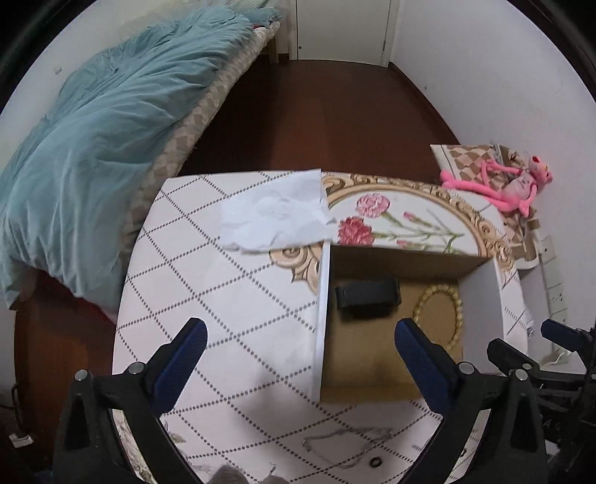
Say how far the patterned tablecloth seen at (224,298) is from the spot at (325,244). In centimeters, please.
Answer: 12.6 cm
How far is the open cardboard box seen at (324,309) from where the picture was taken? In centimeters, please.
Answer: 15.5 cm
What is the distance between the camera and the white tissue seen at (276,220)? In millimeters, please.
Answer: 261 mm
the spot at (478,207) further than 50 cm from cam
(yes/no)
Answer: no
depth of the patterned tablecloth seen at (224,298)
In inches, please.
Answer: 9.1 in
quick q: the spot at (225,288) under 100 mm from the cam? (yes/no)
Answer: no
